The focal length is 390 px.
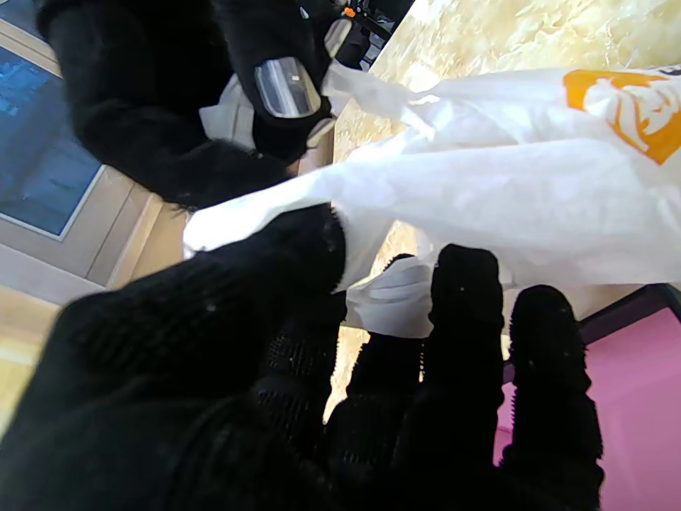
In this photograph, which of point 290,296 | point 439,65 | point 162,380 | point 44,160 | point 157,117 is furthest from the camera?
point 439,65

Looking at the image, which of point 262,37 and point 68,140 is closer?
point 262,37

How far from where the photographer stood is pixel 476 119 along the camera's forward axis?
11.6cm

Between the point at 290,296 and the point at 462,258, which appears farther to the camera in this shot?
the point at 462,258

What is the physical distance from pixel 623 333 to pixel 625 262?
0.055 m

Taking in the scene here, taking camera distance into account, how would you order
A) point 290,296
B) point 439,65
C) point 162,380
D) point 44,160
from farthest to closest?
point 439,65
point 44,160
point 290,296
point 162,380

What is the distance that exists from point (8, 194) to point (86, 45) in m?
0.339

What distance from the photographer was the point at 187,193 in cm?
9.9

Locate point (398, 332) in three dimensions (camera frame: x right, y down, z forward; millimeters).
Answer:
(19, 26, 130)

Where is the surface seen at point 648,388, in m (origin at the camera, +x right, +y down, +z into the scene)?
(0.150, 0.065, 0.188)

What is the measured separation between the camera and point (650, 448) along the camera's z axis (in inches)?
7.07

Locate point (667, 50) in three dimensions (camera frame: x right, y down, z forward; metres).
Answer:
(0.207, -0.130, 0.247)

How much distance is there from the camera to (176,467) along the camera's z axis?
46 millimetres

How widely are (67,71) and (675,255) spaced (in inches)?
7.14

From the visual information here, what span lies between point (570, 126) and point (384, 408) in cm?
9.7

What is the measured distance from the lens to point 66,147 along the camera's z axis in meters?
0.403

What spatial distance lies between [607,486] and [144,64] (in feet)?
0.858

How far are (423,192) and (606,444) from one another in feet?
0.603

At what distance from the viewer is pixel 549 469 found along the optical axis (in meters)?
0.096

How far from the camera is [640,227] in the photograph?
0.367 ft

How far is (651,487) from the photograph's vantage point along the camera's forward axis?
17.4cm

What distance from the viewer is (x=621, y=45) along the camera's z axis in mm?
281

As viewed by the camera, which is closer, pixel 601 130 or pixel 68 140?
pixel 601 130
